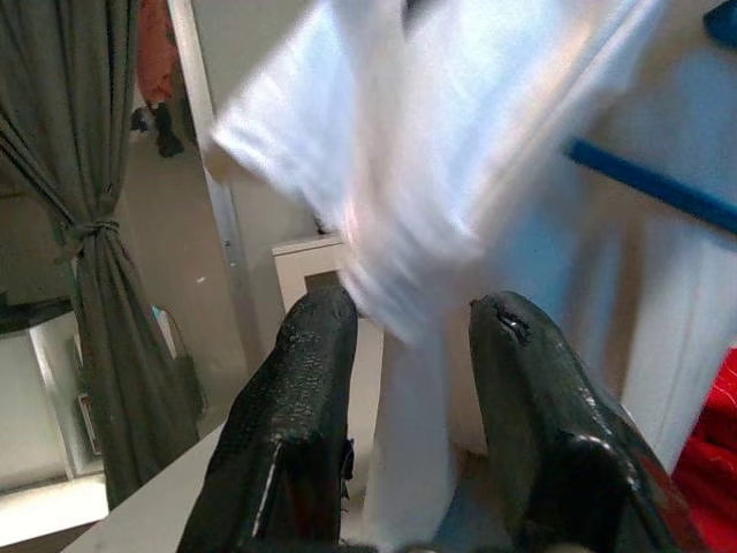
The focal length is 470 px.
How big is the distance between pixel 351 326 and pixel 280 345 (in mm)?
16

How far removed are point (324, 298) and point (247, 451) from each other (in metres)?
0.034

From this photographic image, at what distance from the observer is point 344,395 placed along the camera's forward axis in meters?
0.073

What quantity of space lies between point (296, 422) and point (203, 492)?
0.015 meters

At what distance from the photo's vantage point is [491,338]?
0.085 m

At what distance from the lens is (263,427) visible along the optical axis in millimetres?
61

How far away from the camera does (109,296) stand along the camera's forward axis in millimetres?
1279

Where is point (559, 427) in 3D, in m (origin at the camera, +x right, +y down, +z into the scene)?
(0.025, 0.020, 0.062)

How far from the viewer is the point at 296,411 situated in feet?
0.205

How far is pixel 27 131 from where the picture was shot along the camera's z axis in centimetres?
121.2

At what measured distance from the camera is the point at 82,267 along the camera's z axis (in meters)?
1.256

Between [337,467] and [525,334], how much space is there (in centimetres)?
3.7

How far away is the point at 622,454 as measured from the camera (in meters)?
0.060

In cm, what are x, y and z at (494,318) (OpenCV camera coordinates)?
(2.3, 0.8, 8.6)

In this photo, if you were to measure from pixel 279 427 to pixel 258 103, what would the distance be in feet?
0.524

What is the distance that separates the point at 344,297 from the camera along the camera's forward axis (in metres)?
0.091

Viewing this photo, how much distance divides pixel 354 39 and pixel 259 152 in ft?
0.222

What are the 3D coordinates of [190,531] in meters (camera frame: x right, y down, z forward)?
(-0.023, 0.032, 0.058)
